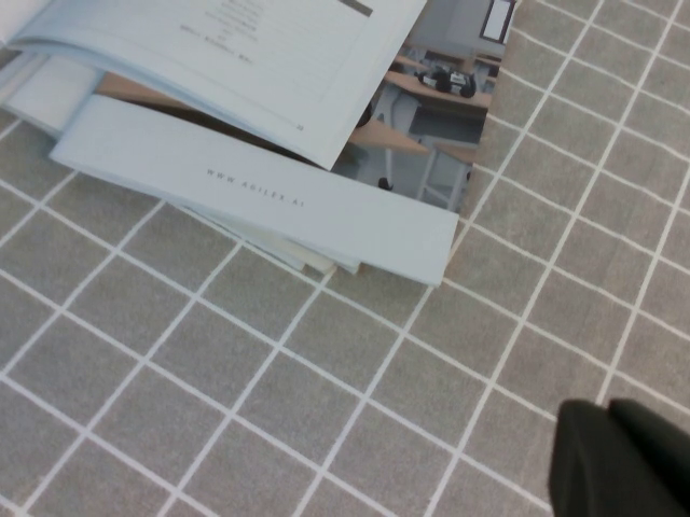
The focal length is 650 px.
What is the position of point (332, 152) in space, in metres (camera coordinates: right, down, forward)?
(-0.006, -0.066, 0.358)

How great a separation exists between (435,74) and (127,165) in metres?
0.188

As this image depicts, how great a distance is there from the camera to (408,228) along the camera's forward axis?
345 millimetres

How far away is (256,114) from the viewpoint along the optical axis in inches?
13.91

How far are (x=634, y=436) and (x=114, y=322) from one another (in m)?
0.263

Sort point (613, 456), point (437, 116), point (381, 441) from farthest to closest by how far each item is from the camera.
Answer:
point (437, 116)
point (381, 441)
point (613, 456)

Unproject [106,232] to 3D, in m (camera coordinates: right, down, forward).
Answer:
(-0.121, -0.021, 0.335)

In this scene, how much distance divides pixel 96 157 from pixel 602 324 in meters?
0.275

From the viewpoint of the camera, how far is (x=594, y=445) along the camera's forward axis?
9.8cm

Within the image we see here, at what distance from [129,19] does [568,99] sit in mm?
266

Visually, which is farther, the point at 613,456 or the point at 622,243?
the point at 622,243

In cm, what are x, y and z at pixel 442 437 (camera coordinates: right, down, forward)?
(4.6, 7.7, 30.5)

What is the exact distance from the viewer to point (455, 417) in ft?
1.018

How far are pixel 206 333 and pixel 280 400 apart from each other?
4.9 centimetres

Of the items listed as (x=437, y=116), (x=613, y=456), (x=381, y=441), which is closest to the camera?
(x=613, y=456)

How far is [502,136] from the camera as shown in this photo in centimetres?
39.5

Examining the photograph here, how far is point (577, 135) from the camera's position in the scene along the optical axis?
0.401 metres

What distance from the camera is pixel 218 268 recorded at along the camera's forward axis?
1.091 feet

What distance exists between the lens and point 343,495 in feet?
0.948

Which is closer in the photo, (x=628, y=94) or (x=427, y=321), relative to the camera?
(x=427, y=321)

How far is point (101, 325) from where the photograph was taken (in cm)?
31.2

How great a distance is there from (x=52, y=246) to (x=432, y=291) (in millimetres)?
193
